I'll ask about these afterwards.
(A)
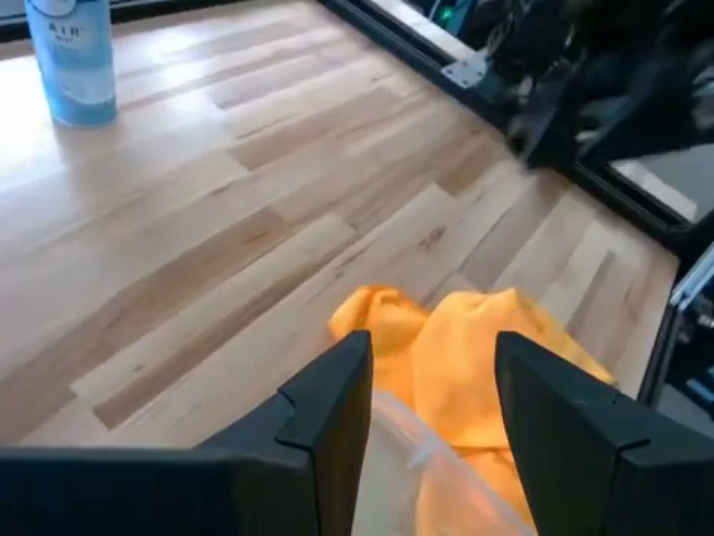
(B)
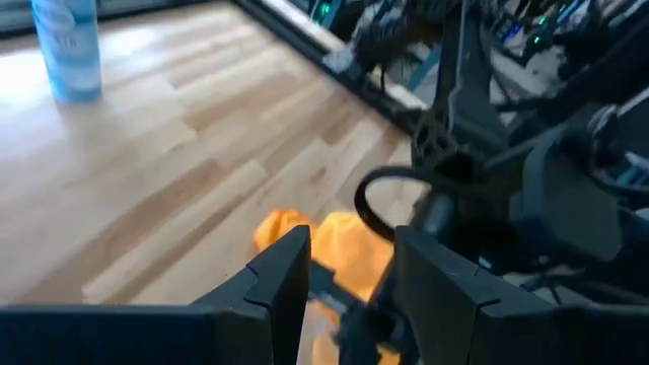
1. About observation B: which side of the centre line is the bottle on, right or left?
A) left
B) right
A
